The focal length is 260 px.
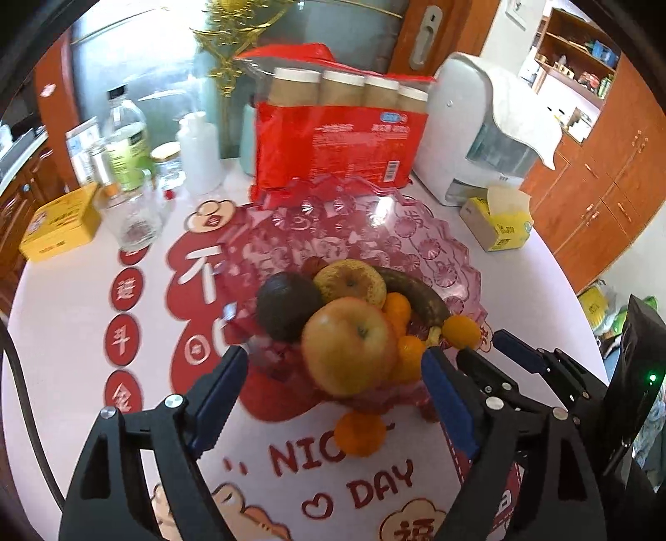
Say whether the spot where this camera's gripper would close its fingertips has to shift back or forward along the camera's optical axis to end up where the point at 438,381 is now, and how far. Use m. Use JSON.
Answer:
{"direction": "back", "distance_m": 0.036}

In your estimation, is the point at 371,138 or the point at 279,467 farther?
the point at 371,138

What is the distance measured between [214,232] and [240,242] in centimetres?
10.7

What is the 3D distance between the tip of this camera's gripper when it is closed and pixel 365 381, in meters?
0.036

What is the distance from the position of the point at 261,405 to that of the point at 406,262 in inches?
9.31

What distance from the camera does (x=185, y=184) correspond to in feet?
1.101

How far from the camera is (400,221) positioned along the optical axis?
32.0cm

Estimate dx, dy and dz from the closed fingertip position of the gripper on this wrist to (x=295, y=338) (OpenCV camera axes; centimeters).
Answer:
(-2.6, 0.7, 5.7)

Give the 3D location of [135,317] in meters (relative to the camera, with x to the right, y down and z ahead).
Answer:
(-0.222, 0.039, 0.226)

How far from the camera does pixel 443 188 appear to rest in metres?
0.409

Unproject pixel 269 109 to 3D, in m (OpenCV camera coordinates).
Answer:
(-0.070, -0.196, 0.236)

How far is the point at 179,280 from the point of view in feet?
0.864

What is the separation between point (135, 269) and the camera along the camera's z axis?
0.840ft

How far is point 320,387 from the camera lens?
0.553 ft

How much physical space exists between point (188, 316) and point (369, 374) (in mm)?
203

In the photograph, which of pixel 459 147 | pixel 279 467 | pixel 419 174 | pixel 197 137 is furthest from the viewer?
pixel 419 174

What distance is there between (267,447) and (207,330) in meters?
0.132

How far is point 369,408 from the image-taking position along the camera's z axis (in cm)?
16.4

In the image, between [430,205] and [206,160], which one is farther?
[430,205]

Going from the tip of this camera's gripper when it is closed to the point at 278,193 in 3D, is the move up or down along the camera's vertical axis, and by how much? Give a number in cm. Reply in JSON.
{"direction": "up", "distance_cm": 13.6}

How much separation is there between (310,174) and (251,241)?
0.133 meters

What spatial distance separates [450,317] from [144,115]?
0.494 metres

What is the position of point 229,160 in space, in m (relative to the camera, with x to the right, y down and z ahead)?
(-0.188, -0.226, 0.410)

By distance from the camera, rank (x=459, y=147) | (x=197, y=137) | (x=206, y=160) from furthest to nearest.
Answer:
1. (x=459, y=147)
2. (x=206, y=160)
3. (x=197, y=137)

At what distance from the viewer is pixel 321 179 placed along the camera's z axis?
0.303 metres

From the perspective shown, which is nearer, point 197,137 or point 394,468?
point 394,468

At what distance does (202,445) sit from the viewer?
6.4cm
